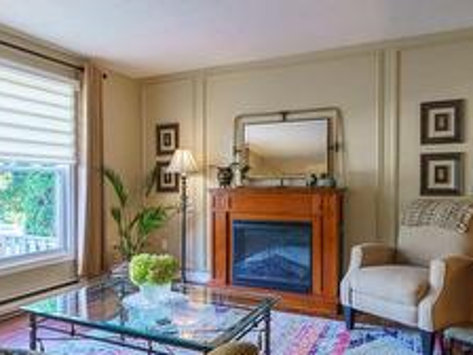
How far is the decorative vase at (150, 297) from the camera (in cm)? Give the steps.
Edges: (129, 300), (172, 299)
Actual size ≈ 24.2 cm
Size in pixels = √((172 - 129)² + (300 - 299)²) = 43 px
Focal length ≈ 430 px
Distance = focal length × actual size / size in pixels = 430 × 24.2 / 43 = 242.0 cm
